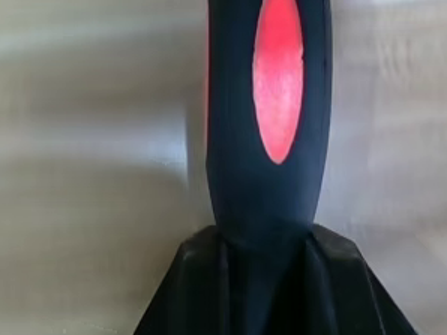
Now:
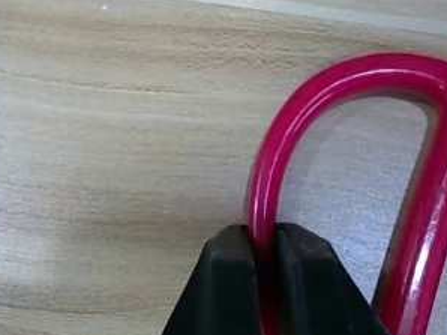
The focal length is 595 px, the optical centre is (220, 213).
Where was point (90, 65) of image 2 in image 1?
out of view
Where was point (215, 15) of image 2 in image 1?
out of view
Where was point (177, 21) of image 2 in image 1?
out of view
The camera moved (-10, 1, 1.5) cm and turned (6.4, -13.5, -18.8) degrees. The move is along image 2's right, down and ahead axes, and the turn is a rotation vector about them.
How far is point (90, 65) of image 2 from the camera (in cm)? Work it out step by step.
In image 1: out of view, so can't triangulate
Estimated depth ~ 12.8 cm
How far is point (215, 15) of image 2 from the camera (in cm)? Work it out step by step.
In image 1: out of view, so can't triangulate
Estimated depth ~ 12.7 cm
